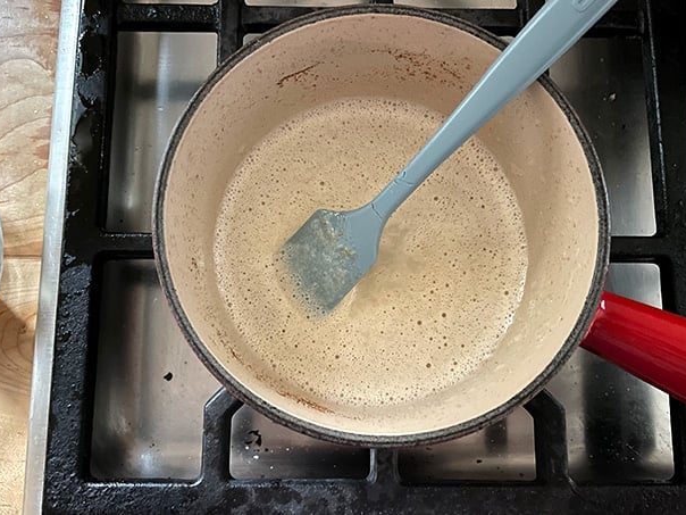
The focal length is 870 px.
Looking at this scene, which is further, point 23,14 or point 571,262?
point 23,14

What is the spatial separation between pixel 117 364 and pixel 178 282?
147mm

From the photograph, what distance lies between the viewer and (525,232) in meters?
0.61

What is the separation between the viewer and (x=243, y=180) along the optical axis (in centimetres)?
62

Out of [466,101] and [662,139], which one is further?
[662,139]

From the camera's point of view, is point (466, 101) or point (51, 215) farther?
point (51, 215)

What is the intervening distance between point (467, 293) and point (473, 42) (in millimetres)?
174

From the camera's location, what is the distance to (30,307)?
605 millimetres

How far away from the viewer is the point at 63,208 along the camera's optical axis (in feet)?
1.94

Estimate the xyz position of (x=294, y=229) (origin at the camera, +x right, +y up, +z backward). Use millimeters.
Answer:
(-34, 20, -611)

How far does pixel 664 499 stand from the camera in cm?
55

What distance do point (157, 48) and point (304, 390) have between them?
29 centimetres

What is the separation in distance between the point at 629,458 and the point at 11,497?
16.6 inches

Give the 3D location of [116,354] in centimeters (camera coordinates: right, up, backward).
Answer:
(-16, -7, -61)

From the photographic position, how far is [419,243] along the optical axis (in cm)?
61

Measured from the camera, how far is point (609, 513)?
553 mm

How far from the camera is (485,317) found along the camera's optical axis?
0.60 meters

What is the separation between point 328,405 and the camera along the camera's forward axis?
557 mm

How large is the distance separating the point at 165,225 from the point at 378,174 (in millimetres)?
188

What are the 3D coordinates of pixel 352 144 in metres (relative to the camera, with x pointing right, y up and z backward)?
(0.01, 0.08, -0.63)

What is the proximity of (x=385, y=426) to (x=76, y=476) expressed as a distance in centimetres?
21
